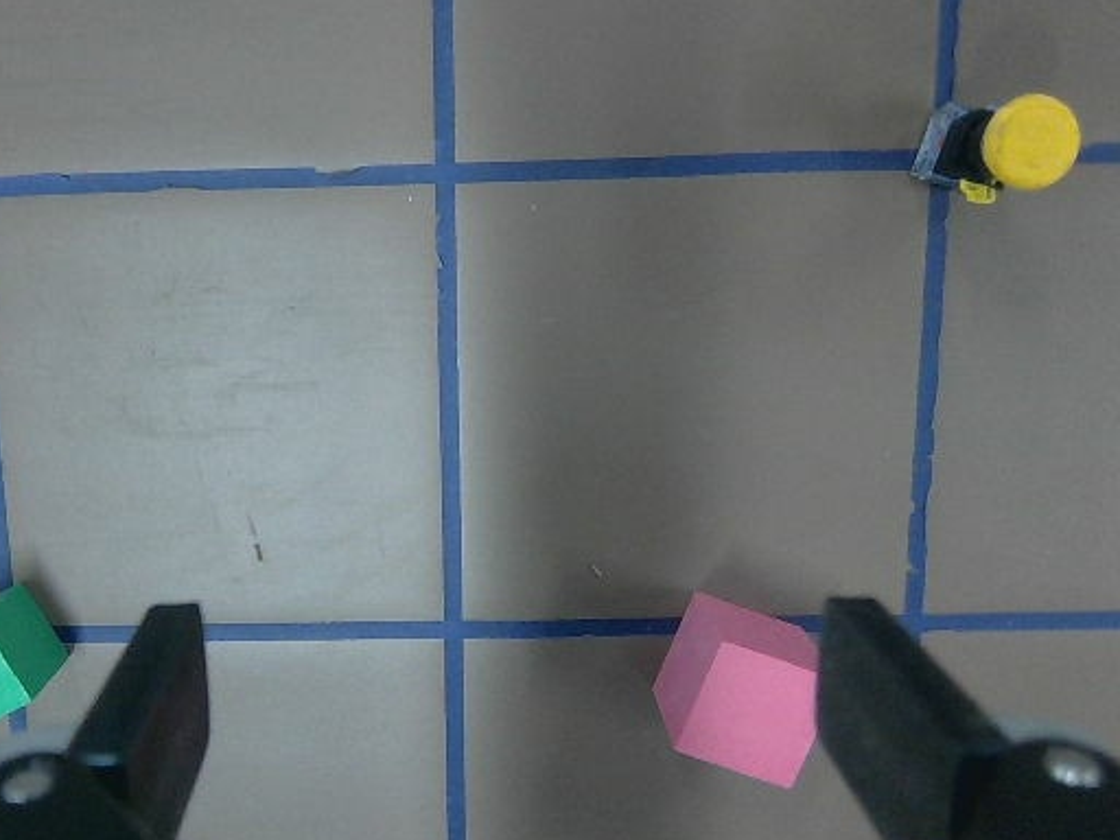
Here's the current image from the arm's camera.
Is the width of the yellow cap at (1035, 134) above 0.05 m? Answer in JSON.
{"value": false}
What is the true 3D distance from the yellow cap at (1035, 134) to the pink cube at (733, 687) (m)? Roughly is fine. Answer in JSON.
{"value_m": 0.27}
